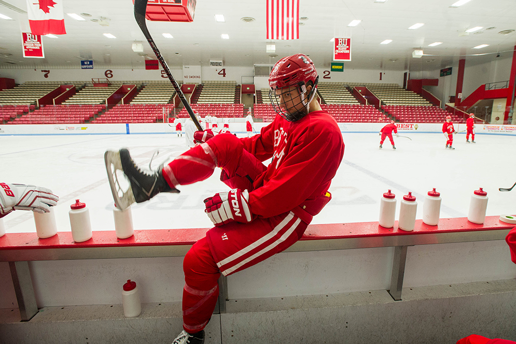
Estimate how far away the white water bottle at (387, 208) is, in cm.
150.2
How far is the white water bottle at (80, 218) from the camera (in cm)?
134.7
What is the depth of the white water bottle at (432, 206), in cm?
153.8
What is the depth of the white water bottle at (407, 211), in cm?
146.7
